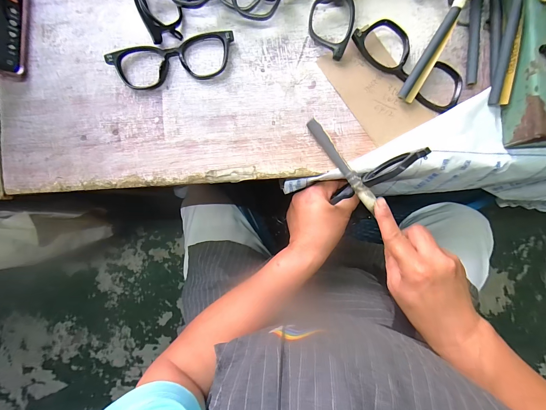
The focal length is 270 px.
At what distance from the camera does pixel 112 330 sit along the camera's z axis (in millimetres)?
1029

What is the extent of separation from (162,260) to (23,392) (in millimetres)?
761

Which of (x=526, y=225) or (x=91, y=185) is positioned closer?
(x=91, y=185)

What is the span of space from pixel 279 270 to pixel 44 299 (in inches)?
45.72

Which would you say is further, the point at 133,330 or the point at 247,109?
the point at 133,330

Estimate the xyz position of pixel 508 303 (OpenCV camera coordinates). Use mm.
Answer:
(899, 375, 1013)

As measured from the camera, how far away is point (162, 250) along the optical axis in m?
1.04

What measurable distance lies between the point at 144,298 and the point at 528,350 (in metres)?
1.47

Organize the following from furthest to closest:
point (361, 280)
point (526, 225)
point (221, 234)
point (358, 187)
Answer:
1. point (526, 225)
2. point (221, 234)
3. point (361, 280)
4. point (358, 187)

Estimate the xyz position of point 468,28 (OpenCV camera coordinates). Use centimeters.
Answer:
(21.5, -19.4, 29.2)

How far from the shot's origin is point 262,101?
0.30 meters

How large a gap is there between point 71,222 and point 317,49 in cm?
55.2

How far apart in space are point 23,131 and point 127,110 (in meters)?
0.13

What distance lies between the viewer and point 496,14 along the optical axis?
283 millimetres

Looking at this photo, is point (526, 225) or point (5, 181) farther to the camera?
point (526, 225)

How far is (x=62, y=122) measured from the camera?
1.003 feet

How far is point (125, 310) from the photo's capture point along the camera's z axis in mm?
1040

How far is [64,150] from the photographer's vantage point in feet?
1.00

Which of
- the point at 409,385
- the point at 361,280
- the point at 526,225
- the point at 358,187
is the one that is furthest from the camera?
the point at 526,225

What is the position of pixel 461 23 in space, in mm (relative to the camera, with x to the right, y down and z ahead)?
(210, -202, 296)

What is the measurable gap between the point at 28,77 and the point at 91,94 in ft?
0.25

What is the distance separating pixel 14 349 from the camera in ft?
3.45

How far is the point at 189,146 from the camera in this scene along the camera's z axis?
302mm
